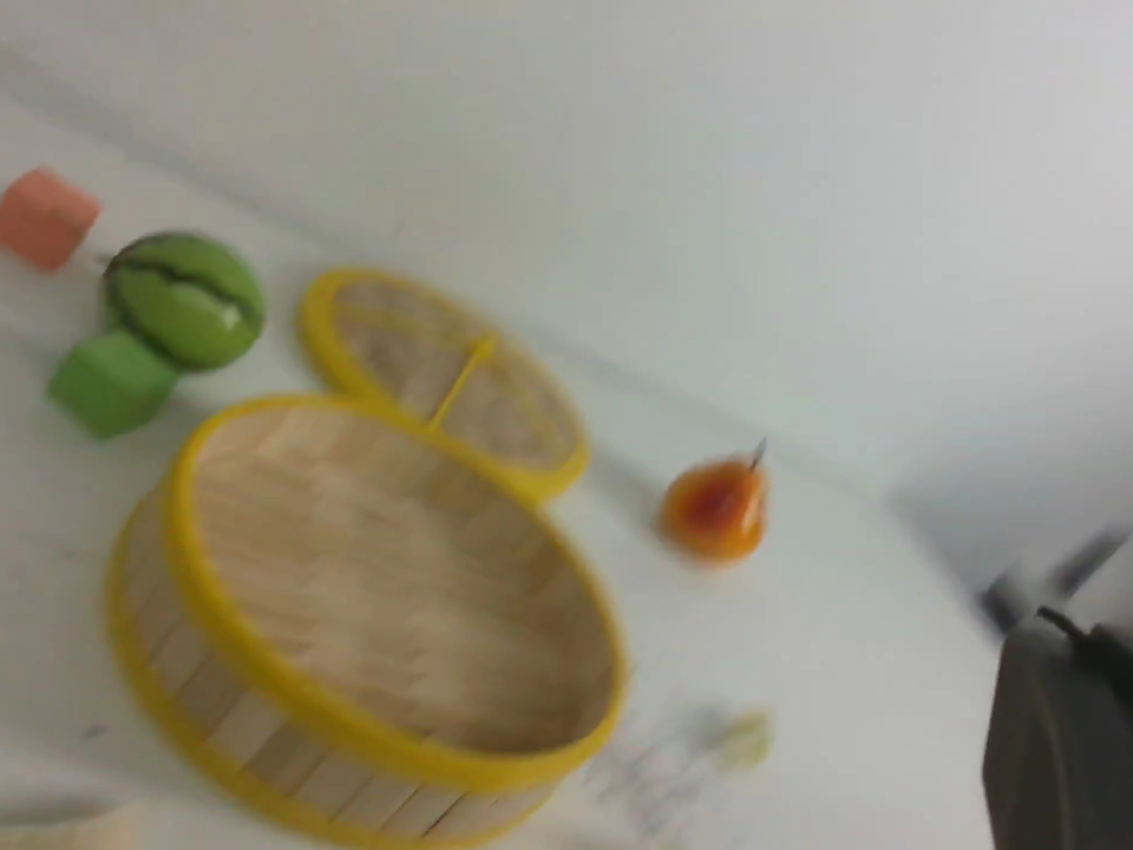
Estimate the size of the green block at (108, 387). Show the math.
Physical size ≈ 4.6 cm
Edges: (80, 422), (144, 344)
Size in the image = √((144 − 80)² + (422 − 344)²) = 101 px
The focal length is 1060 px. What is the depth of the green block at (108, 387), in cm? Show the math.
Distance from the camera = focal length × physical size / size in the image = 1060 × 4.6 / 101 = 48.3 cm
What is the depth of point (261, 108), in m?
0.73
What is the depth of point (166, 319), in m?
0.52
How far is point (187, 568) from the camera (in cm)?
39.6
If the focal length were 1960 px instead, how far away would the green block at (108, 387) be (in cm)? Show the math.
Distance from the camera = focal length × physical size / size in the image = 1960 × 4.6 / 101 = 89.3 cm
